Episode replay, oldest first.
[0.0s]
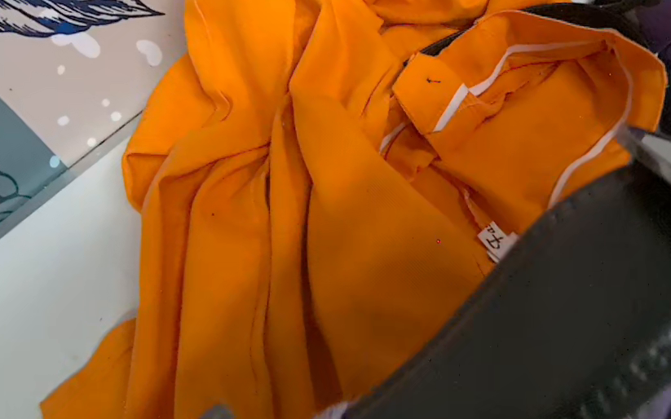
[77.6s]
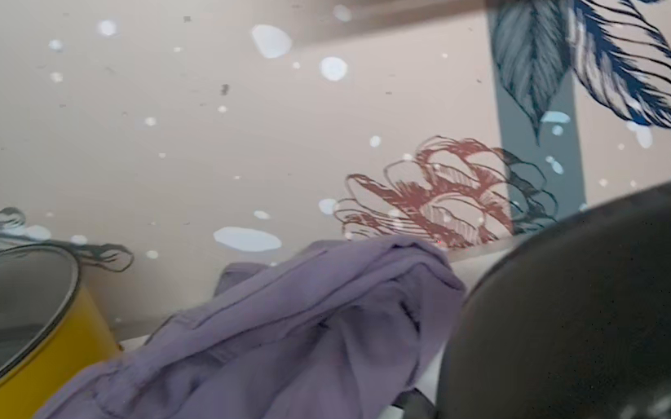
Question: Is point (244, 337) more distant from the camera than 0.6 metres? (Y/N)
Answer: N

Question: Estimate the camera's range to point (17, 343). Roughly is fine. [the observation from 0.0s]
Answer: The camera is 0.44 metres from point (17, 343).

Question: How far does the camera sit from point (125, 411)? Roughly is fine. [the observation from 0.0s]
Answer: Point (125, 411) sits about 0.35 metres away.

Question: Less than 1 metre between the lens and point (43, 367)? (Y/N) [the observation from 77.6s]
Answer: Y

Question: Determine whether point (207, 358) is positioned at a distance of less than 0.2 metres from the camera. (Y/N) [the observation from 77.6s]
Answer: N

